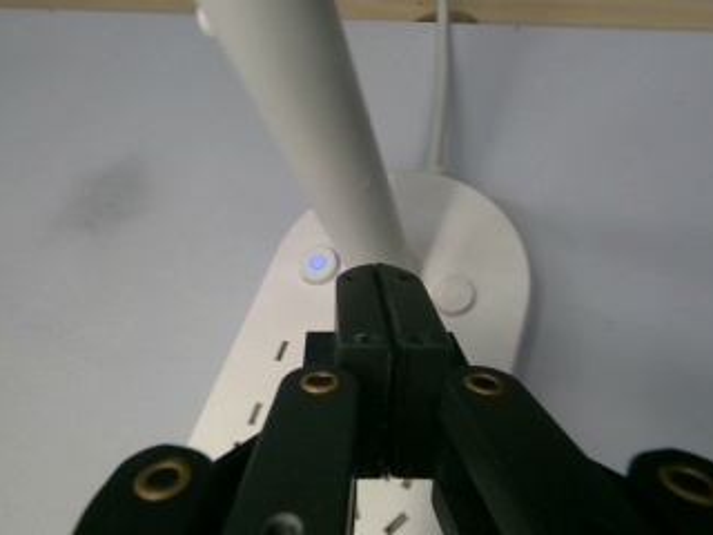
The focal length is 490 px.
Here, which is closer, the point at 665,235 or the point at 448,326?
the point at 448,326

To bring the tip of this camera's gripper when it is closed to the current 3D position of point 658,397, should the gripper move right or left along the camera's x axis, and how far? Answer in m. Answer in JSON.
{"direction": "right", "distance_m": 0.100}

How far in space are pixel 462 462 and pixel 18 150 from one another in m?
0.38

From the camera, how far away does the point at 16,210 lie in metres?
0.30

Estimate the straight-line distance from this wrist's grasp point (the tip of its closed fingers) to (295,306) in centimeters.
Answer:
7.7

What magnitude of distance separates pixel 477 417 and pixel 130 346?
207 mm

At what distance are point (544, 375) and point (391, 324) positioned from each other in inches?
4.65

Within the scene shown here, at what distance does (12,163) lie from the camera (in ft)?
1.05

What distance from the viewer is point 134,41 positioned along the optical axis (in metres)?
0.35

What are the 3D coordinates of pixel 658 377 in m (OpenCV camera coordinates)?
(0.103, 0.038, 0.173)

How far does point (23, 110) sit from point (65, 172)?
0.10m

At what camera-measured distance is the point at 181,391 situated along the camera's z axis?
212 mm

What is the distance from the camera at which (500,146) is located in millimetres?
231

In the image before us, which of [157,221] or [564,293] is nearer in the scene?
[564,293]

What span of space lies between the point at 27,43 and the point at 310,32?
437 millimetres

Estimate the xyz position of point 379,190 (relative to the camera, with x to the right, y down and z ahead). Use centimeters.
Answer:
(0.6, -1.9, 12.4)

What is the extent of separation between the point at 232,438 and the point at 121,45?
32.1 centimetres

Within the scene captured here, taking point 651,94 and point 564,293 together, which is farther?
point 651,94

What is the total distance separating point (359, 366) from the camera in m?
0.08

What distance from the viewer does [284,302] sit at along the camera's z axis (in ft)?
0.61

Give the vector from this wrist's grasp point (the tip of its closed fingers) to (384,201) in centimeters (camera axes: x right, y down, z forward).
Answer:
(0.6, -2.4, 1.6)

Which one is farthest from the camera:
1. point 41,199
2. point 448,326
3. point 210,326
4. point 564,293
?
point 41,199

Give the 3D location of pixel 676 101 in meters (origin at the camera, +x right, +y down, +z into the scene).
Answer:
(0.139, -0.072, 0.219)

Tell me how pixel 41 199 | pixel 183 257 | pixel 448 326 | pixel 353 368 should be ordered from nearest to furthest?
pixel 353 368, pixel 448 326, pixel 183 257, pixel 41 199

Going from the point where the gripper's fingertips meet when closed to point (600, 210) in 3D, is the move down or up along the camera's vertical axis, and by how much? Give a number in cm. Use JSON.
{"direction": "up", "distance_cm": 3.0}

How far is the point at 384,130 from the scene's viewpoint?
25.2 centimetres

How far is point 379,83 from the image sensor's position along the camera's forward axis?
0.881ft
